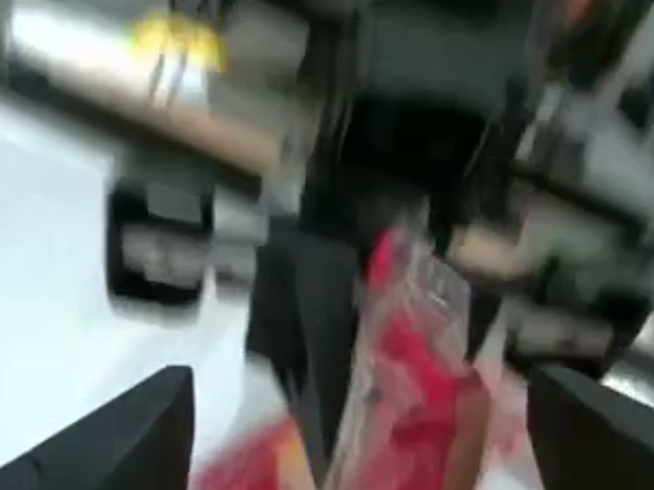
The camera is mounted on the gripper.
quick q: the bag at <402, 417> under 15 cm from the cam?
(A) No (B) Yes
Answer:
B
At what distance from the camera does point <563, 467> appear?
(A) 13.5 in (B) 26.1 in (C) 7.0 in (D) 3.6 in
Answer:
D
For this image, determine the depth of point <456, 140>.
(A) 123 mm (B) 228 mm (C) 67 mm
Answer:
B
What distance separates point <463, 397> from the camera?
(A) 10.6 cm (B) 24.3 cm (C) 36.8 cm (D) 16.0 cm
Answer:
A
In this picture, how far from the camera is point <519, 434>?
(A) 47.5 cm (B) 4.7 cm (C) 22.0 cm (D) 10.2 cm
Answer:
A
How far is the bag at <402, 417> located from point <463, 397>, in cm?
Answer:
1.0 cm.
